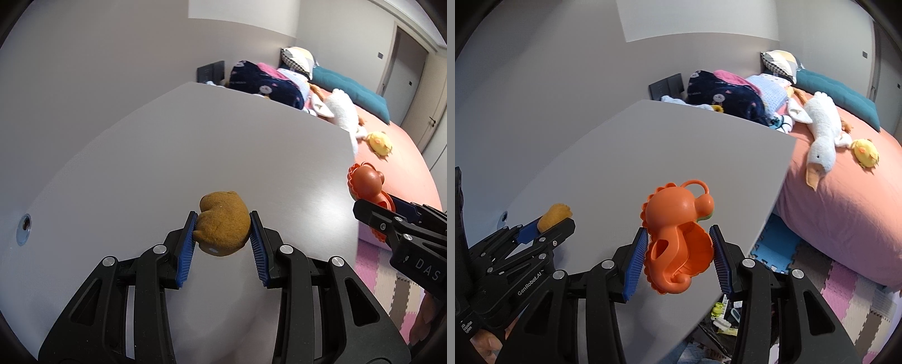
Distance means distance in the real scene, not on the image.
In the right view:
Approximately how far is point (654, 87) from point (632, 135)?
11.65 inches

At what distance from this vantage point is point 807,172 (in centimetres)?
54.7

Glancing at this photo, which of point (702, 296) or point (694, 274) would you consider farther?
point (702, 296)

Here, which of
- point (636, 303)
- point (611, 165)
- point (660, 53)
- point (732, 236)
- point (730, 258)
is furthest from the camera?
point (660, 53)

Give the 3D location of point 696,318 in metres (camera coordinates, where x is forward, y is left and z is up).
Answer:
(0.136, -0.017, -0.132)

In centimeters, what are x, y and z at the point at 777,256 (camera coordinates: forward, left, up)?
(80.2, -55.8, -38.7)

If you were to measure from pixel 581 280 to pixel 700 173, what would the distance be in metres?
0.222

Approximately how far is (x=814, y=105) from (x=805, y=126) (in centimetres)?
14.8

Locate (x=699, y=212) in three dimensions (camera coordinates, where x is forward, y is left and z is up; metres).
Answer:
(0.112, -0.014, -0.016)

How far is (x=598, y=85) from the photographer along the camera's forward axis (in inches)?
15.29

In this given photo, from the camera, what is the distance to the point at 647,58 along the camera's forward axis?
0.453 meters

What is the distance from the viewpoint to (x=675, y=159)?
291 millimetres

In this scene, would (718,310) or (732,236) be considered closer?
(732,236)

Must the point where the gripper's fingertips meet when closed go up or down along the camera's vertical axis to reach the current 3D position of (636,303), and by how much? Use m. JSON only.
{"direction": "down", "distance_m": 0.090}

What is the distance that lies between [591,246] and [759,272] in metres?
0.215

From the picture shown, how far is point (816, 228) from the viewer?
64.9 cm

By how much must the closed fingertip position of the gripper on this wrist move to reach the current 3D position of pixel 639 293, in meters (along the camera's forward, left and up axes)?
(0.032, 0.045, -0.080)

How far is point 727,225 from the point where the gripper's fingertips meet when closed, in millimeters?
92

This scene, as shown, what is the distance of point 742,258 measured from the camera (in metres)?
0.082

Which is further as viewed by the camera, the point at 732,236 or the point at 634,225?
the point at 634,225

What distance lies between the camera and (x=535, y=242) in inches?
4.10

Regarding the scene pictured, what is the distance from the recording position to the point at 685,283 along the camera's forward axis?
0.091m

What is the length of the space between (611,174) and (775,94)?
920mm

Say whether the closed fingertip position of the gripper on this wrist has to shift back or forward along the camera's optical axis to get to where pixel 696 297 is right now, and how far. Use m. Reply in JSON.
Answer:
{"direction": "forward", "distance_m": 0.022}

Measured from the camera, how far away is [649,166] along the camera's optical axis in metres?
0.289

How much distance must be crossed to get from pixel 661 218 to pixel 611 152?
0.934 ft

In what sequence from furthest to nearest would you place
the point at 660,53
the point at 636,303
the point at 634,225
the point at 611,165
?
1. the point at 660,53
2. the point at 611,165
3. the point at 634,225
4. the point at 636,303
